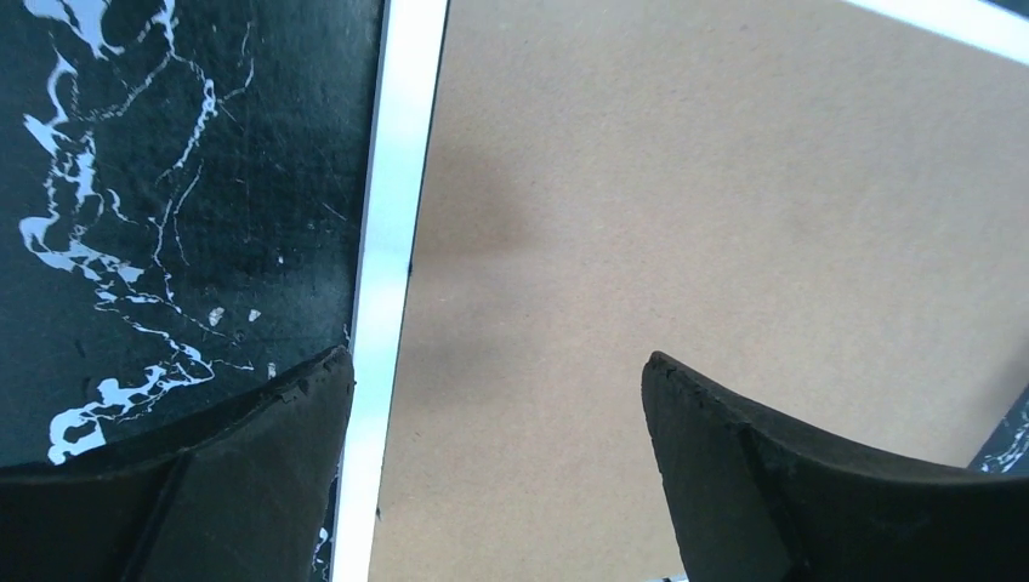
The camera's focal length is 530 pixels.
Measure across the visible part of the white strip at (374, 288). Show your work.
Actual size ≈ 1.6 cm
Endpoints: (357, 286), (405, 293)
Size in the image = sqrt((405 - 357)^2 + (293 - 286)^2) = 49 px
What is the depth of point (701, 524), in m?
0.10
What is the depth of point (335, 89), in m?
0.16
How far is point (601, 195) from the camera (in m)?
0.19
